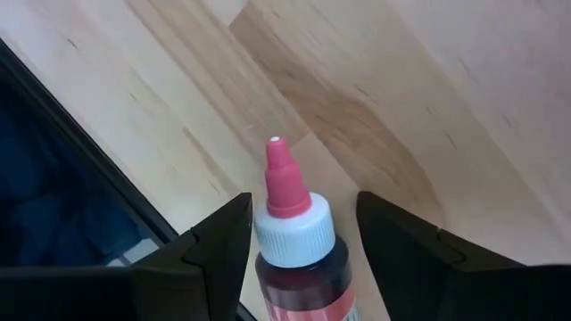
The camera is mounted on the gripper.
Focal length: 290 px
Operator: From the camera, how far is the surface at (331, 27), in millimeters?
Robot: About 92 millimeters.
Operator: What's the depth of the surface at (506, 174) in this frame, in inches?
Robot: Close to 3.6 inches.
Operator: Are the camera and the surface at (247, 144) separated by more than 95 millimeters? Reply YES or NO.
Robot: YES
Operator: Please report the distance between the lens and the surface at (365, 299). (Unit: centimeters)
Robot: Its depth is about 13.2 centimeters.
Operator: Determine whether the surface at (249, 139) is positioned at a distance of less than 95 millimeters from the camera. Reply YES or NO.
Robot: NO
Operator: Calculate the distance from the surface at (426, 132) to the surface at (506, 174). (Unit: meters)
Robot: ~0.028 meters
